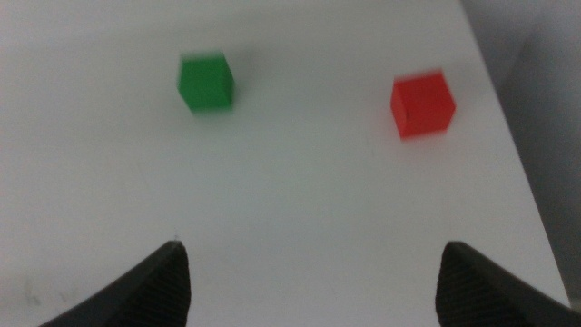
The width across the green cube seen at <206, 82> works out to 0.069 m.
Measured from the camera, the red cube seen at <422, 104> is 0.428 m away.
